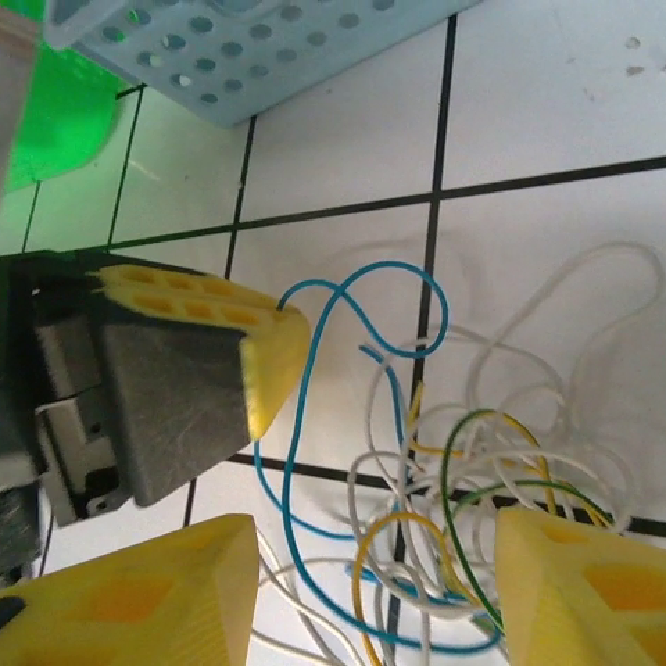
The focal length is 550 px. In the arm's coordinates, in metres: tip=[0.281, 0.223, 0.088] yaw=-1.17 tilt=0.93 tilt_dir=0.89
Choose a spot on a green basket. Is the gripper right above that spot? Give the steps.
Green basket: pixel (71, 103)
Going straight down, the gripper lands at: (519, 529)
Offset right in the image ≈ -0.208 m
Offset up in the image ≈ 0.219 m
Image right, in the arm's axes = (cos(yaw), sin(yaw)) = (cos(-1.17), sin(-1.17)) = (0.390, -0.921)
Image up, in the arm's axes = (-sin(yaw), cos(yaw)) = (0.921, 0.390)
Move = offset right · image right + offset up · image up = -0.208 · (0.390, -0.921) + 0.219 · (0.921, 0.390) = (0.121, 0.277) m
New position = tip + move = (0.281, 0.223) + (0.121, 0.277) = (0.402, 0.500) m
Distance to move = √(0.121² + 0.277²) = 0.302 m
Lined up (within 0.02 m)? 0.302 ≥ 0.02, so no
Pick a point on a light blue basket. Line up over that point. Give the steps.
Light blue basket: pixel (228, 58)
Going straight down, the gripper lands at: (519, 529)
Offset right in the image ≈ -0.083 m
Offset up in the image ≈ 0.178 m
Image right, in the arm's axes = (cos(yaw), sin(yaw)) = (cos(-1.17), sin(-1.17)) = (0.390, -0.921)
Image up, in the arm's axes = (-sin(yaw), cos(yaw)) = (0.921, 0.390)
Move = offset right · image right + offset up · image up = -0.083 · (0.390, -0.921) + 0.178 · (0.921, 0.390) = (0.132, 0.146) m
New position = tip + move = (0.281, 0.223) + (0.132, 0.146) = (0.413, 0.369) m
Distance to move = √(0.132² + 0.146²) = 0.197 m
Lined up before the move (within 0.02 m)? 0.197 ≥ 0.02, so no
